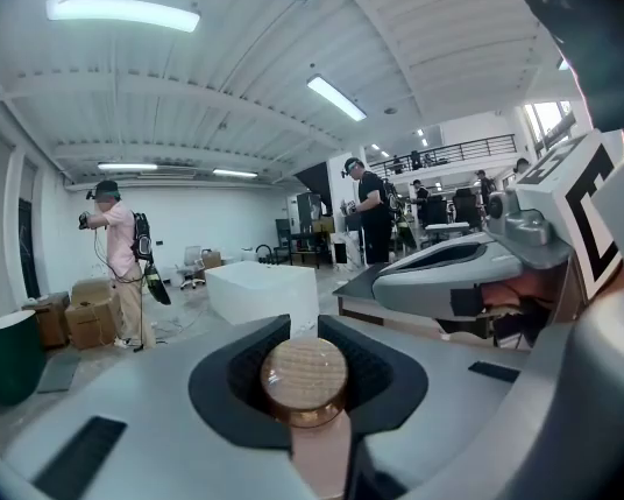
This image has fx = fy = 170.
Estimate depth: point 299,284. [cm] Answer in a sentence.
Point 299,284 lies at roughly 182.6 cm from the camera.

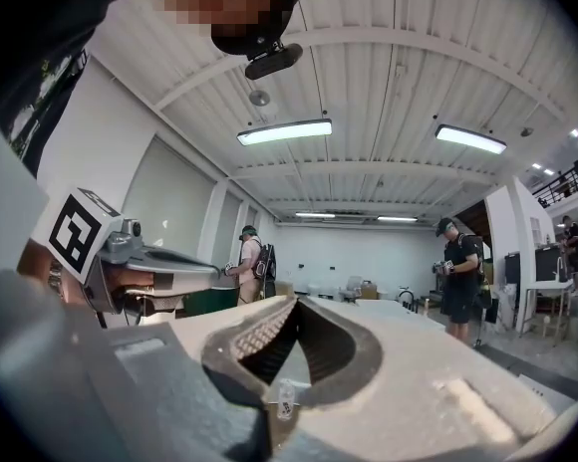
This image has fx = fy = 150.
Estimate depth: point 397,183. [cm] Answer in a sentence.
Point 397,183 lies at roughly 288.8 cm from the camera.

